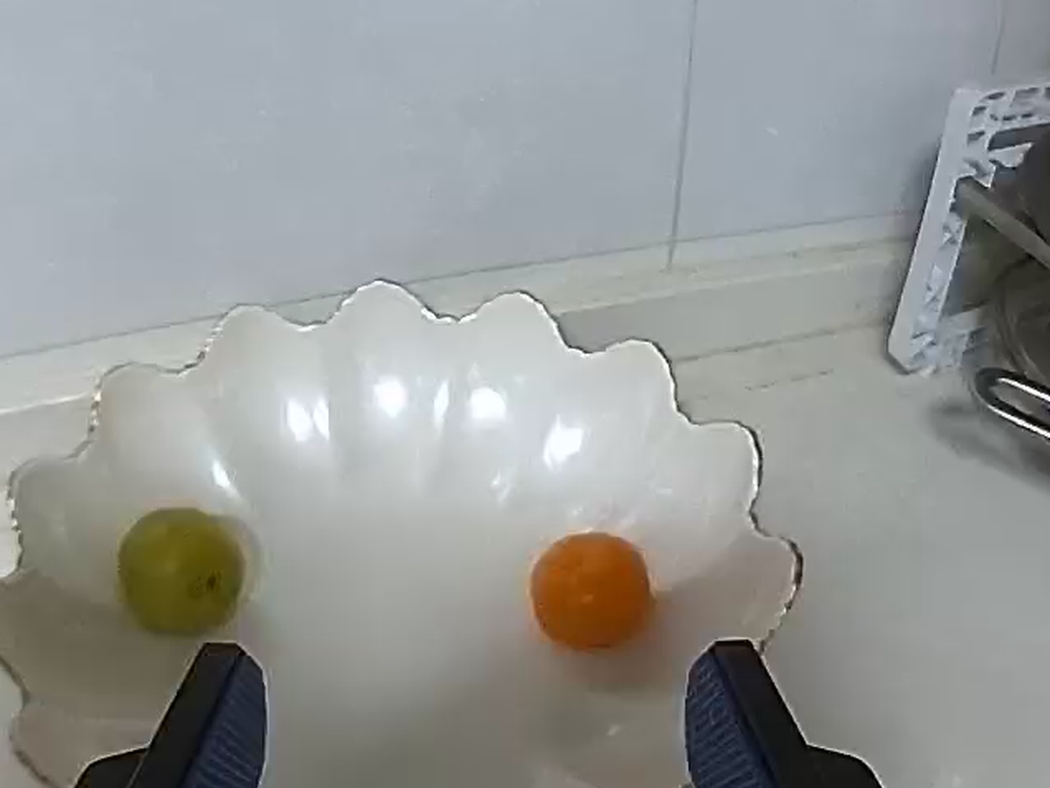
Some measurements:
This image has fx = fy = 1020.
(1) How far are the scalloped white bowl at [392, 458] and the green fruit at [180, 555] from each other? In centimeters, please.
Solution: 11.5 cm
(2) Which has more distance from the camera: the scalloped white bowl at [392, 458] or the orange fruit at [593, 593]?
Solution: the scalloped white bowl
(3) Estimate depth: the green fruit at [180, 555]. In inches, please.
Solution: 14.1 in
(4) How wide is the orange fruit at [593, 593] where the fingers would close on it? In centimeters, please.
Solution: 4.4 cm
